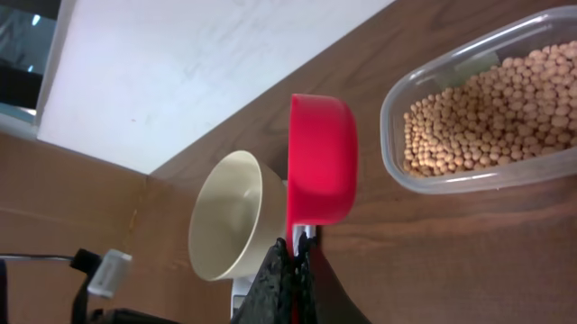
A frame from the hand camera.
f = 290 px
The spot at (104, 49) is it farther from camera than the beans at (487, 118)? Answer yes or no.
Yes.
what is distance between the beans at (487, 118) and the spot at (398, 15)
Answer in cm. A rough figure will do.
25 cm or so.
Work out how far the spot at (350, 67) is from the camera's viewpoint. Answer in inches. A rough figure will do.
I'd say 18 in.
